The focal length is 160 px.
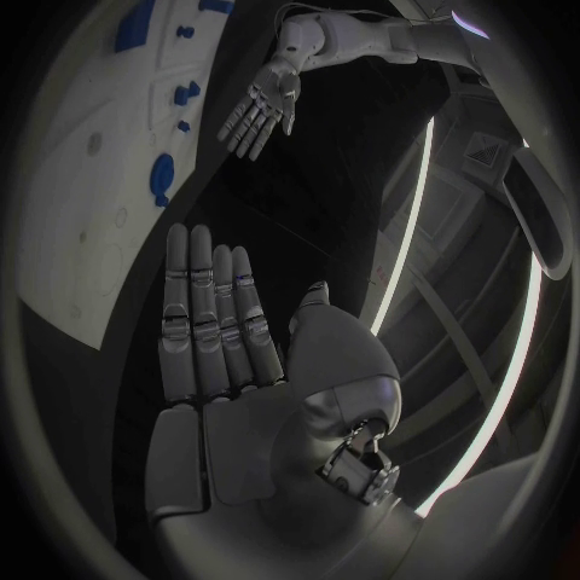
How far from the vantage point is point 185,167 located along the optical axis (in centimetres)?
30.6

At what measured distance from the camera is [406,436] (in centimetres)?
194.8

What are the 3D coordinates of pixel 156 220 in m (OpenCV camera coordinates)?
(-0.278, -0.118, 0.271)

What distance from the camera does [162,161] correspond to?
0.19 m

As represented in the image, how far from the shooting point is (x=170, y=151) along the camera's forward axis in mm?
217

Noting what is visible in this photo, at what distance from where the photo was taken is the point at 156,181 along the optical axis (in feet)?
0.66

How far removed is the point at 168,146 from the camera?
0.20m

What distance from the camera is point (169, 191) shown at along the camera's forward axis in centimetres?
28.2

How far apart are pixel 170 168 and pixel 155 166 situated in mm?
36

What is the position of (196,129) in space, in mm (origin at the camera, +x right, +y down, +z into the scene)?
(-202, -288, 265)

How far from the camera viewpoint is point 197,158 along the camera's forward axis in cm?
34.7

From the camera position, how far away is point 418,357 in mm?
1823

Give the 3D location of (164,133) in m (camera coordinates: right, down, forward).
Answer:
(-0.199, -0.205, 0.174)
